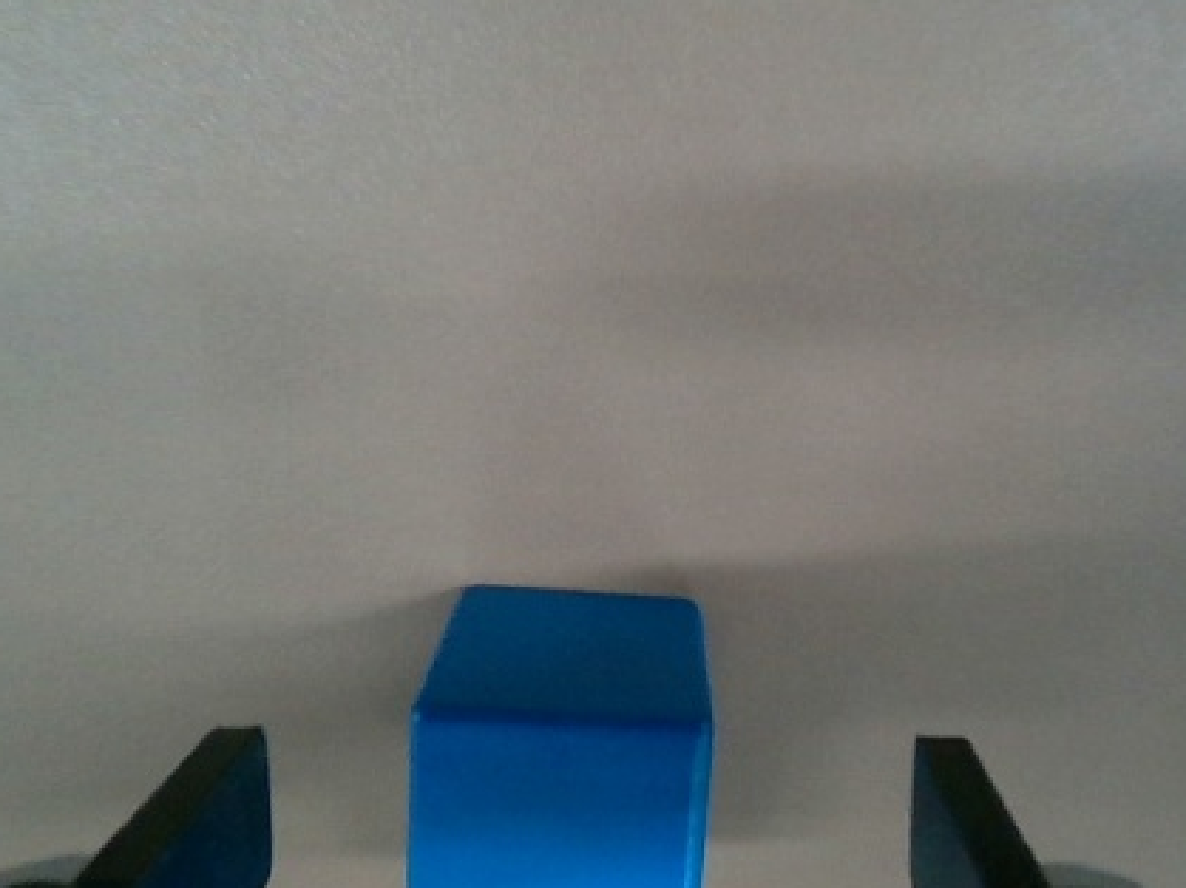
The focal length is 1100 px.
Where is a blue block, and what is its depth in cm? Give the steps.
Pixel: (563, 713)
Edges: (413, 777), (707, 791)
Apparent size = sqrt((707 - 413)^2 + (791 - 777)^2) = 294 px
Actual size ≈ 4.7 cm
Depth = focal length * actual size / apparent size = 1100 * 4.7 / 294 = 17.6 cm
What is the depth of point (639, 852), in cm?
17.8
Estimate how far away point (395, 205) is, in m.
0.202
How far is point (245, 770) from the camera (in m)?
0.143
